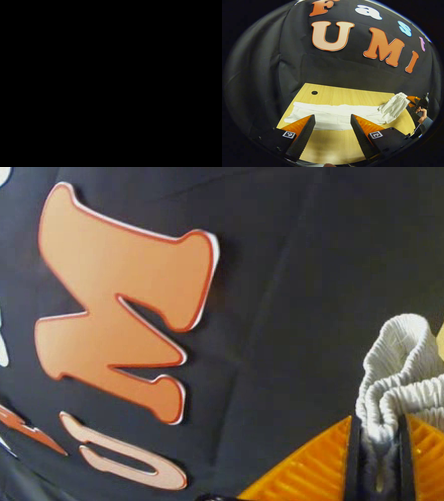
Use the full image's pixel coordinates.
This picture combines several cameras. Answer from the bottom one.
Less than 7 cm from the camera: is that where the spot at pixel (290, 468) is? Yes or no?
No
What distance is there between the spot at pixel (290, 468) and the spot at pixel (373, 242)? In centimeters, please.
approx 37.0 cm
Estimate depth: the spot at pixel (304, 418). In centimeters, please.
Its depth is about 51.6 cm.
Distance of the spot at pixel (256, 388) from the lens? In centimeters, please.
It's about 49.2 cm away.
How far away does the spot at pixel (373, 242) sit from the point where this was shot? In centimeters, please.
Estimated at 36.8 cm.
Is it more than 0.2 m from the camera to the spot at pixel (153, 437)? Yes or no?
Yes
